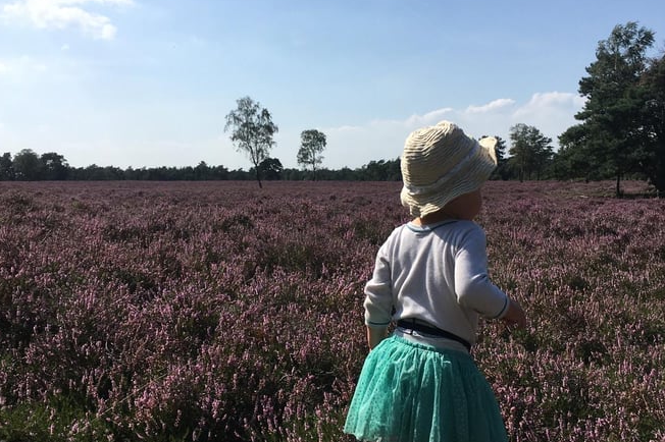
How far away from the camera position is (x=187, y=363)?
2921 millimetres

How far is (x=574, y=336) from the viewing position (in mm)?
3498

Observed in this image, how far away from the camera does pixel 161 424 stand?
241cm

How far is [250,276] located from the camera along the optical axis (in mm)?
5182

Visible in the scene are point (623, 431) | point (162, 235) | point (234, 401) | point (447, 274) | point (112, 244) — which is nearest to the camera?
point (447, 274)

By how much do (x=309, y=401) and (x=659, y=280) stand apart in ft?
13.8

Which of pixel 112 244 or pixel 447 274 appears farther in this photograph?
pixel 112 244

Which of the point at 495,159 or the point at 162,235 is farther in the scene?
the point at 162,235

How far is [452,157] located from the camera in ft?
5.67

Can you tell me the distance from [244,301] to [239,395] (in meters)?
1.31

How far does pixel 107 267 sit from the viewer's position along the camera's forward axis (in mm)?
4687

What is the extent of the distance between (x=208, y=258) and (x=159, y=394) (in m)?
3.23

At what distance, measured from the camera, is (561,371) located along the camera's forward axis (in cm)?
268

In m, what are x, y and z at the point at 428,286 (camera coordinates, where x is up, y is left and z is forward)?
(-0.24, -0.35, 1.75)

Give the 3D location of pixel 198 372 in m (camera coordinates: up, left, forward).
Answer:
(-0.84, 0.75, 2.69)

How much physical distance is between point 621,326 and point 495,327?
39.4 inches

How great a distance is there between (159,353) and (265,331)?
0.68m

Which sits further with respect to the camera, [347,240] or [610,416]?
[347,240]

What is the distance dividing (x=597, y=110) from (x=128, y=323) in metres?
33.8

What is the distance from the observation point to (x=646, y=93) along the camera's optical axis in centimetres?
2835

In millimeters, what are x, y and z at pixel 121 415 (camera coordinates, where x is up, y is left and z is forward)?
(-1001, 1084, 2481)

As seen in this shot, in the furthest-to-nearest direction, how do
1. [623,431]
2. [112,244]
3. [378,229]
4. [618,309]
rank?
[378,229] > [112,244] > [618,309] > [623,431]

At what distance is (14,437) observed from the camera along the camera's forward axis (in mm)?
2308
